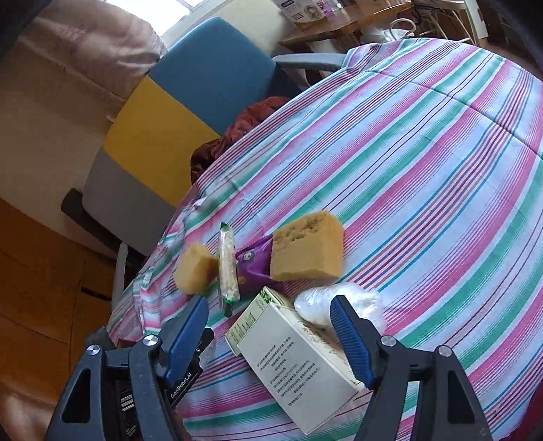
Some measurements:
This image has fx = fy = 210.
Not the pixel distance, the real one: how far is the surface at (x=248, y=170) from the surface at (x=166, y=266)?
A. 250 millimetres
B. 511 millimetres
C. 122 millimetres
A. 250 millimetres
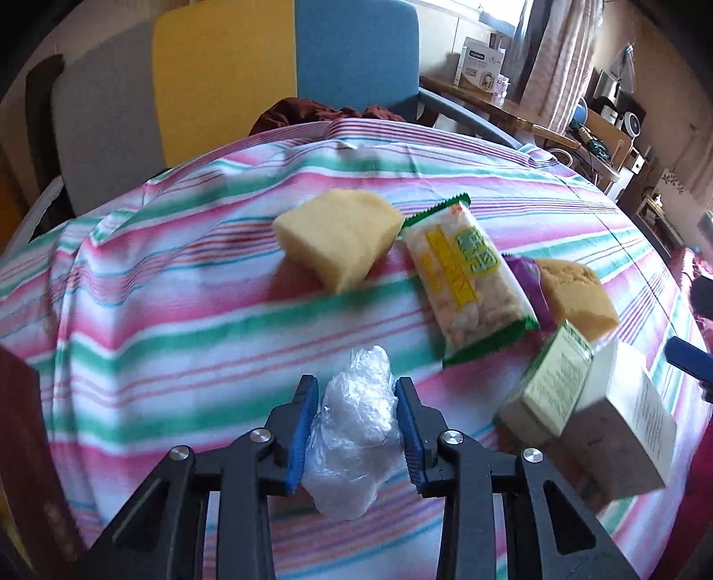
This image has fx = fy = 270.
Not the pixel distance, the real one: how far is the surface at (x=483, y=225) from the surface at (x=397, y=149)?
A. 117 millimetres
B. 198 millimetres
A. 117 millimetres
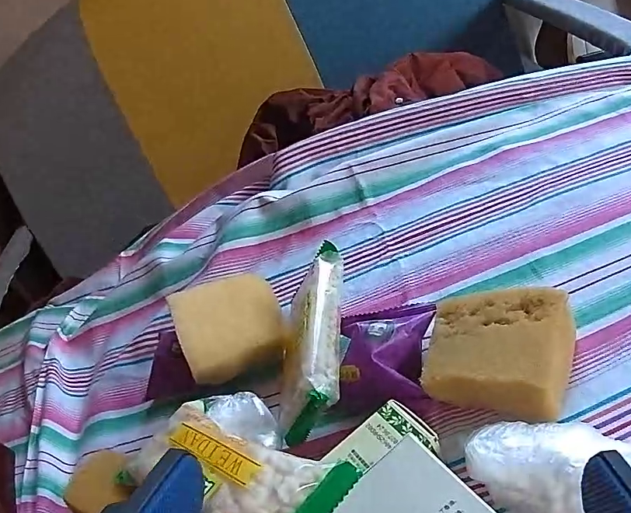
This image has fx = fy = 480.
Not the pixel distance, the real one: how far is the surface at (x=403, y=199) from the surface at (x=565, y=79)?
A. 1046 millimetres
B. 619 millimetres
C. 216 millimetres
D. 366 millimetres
C. 216 millimetres
